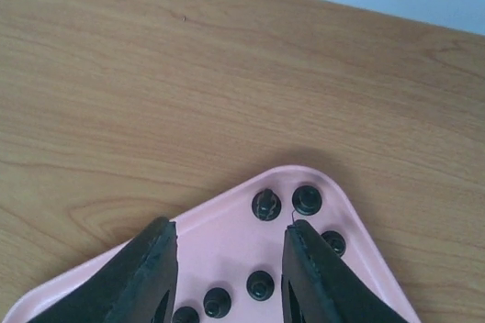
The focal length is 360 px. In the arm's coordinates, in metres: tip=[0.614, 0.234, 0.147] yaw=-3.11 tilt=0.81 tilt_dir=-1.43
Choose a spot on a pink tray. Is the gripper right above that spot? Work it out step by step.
Pink tray: pixel (225, 244)
Going straight down, the gripper lands at: (258, 241)
Offset right in the image ≈ -0.019 m
Offset up in the image ≈ -0.001 m
Image right, in the arm's axes = (cos(yaw), sin(yaw)) = (cos(-3.11), sin(-3.11)) = (-1.000, -0.032)
Image up, in the arm's axes = (-sin(yaw), cos(yaw)) = (0.032, -1.000)
Move = offset right × image right + offset up × image up = -0.019 × (-1.000, -0.032) + (-0.001) × (0.032, -1.000) = (0.019, 0.002) m
New position = tip + move = (0.614, 0.234) + (0.019, 0.002) = (0.633, 0.236) m
Length of the move = √(0.019² + 0.002²) = 0.019 m
Lined up (within 0.02 m)? 0.019 < 0.02, so yes
